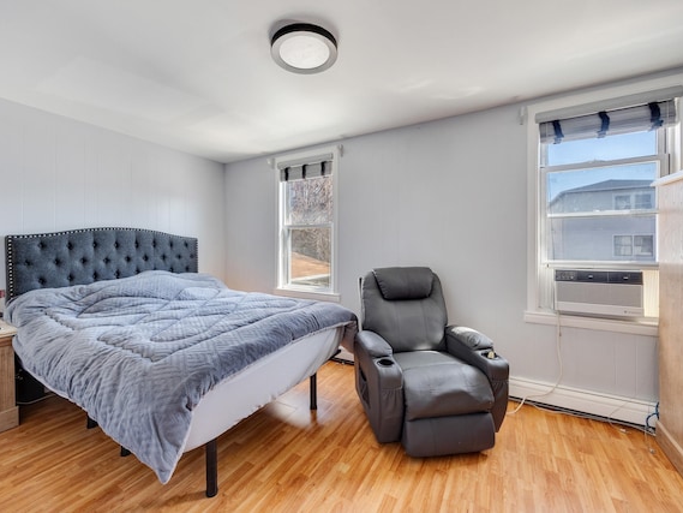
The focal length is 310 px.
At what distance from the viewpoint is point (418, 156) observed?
2876 mm

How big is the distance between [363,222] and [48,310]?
2.58m

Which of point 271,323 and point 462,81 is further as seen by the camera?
point 462,81

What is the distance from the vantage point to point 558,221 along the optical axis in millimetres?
2480

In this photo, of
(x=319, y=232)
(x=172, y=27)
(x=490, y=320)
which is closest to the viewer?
(x=172, y=27)

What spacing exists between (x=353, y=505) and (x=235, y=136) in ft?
10.0

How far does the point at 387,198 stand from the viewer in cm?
303

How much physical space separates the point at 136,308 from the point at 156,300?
0.20 metres

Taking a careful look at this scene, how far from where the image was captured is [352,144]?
3189 mm

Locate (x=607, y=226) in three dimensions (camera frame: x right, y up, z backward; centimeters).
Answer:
(189, 21, -233)

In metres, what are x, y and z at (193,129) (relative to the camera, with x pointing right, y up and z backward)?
(-1.39, 1.20, -2.84)

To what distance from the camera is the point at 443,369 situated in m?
1.89

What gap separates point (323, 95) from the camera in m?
2.29

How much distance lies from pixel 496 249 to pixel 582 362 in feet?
3.22

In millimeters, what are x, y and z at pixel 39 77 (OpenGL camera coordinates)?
(-1974, 1165, -1909)

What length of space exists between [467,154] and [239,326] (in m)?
2.27

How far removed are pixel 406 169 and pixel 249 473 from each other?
8.52 ft

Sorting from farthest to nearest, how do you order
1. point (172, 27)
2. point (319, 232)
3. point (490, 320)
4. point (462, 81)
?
point (319, 232) > point (490, 320) > point (462, 81) > point (172, 27)

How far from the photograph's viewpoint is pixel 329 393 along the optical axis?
8.42 ft

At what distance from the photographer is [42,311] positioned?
1.97 m

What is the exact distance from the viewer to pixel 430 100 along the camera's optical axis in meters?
2.41

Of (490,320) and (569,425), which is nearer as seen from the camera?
(569,425)

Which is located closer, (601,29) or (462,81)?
(601,29)
